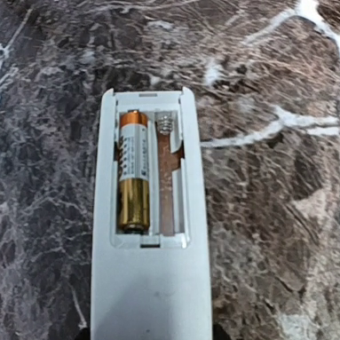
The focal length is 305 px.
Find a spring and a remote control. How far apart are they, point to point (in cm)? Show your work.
Spring: pixel (168, 124), depth ≈ 11.4 cm
Remote control: pixel (151, 302), depth ≈ 8.2 cm
Offset in the image plane ≈ 5.6 cm
Depth offset = 11.4 - 8.2 = 3.2 cm
Distance = sqrt(offset in the image plane^2 + depth offset^2) = sqrt(5.6^2 + 3.2^2) = 6.4 cm
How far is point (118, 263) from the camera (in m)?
0.088
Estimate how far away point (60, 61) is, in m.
0.186
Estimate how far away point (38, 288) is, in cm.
16.1
